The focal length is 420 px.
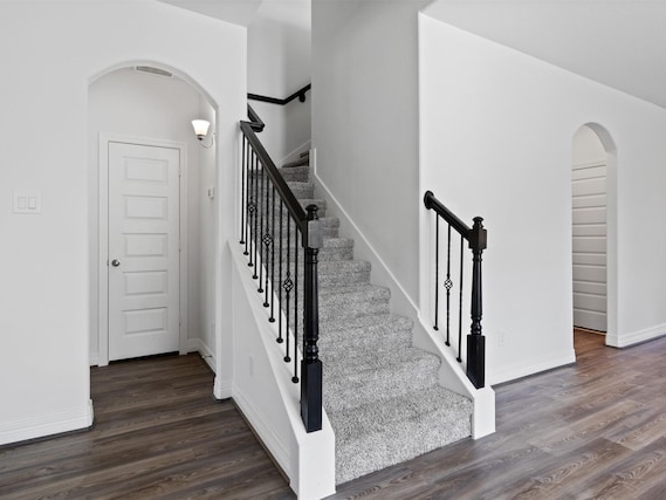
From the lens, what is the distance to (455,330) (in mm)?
3057

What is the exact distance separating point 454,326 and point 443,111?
1562mm

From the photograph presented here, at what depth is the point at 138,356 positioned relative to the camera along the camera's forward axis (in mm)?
4067

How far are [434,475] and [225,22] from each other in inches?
126

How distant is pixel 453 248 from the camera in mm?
3078

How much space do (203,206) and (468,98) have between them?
2641 millimetres

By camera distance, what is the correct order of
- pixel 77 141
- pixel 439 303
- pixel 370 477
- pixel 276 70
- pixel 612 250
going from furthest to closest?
pixel 276 70 > pixel 612 250 > pixel 439 303 > pixel 77 141 > pixel 370 477

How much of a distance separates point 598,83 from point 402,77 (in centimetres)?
234

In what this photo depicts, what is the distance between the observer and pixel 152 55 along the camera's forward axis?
278 cm

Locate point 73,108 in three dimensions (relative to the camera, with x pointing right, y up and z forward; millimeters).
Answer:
(-1566, 854, 2542)

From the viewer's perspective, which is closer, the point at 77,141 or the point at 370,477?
the point at 370,477

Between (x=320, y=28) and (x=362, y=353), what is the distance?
123 inches

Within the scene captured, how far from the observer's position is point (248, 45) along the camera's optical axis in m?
5.03

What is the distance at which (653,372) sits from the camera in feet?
11.9

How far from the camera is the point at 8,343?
2.39m

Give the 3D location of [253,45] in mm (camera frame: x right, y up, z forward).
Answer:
(-960, 2471, 5079)

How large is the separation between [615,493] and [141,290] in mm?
3903

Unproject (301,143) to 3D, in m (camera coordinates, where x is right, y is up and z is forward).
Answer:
(-0.39, 1.33, 5.25)

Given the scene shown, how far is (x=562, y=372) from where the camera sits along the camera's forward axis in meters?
3.59

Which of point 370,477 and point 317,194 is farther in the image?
point 317,194

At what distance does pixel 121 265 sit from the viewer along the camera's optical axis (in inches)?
157

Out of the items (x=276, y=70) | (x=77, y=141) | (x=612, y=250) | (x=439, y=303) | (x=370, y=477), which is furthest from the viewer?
(x=276, y=70)

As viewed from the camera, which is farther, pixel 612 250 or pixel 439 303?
pixel 612 250
